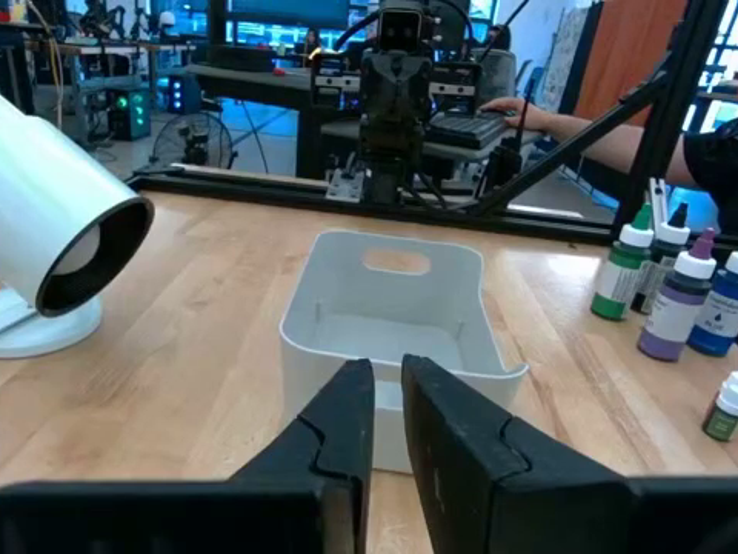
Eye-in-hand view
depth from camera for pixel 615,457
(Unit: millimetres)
340 millimetres
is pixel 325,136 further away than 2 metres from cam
no
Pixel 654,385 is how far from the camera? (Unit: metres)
0.428 metres
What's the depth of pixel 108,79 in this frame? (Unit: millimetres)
3699 millimetres
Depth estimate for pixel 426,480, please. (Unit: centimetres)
8.8 centimetres
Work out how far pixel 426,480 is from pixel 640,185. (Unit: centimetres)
76.5 centimetres
